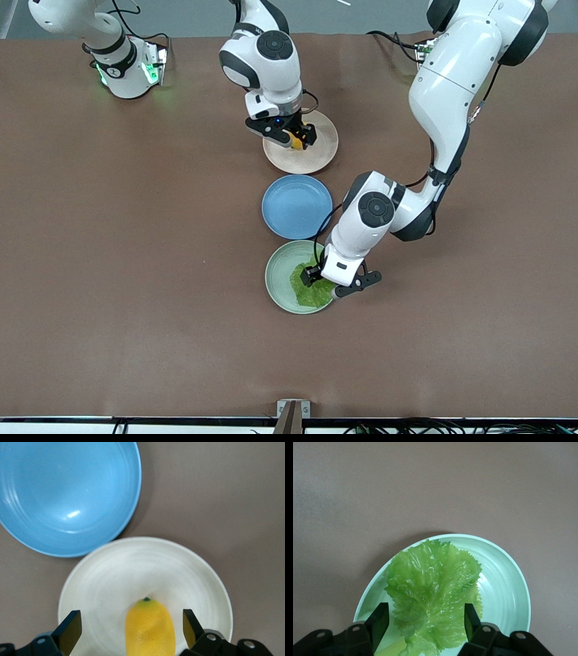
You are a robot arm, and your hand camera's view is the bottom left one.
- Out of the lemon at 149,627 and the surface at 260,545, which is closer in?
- The lemon at 149,627, by the look of it.
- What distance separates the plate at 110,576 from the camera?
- Somewhere near 0.229 m.
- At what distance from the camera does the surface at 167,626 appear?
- Its depth is about 0.180 m.
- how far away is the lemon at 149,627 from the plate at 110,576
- Straight line: 0.087 m.
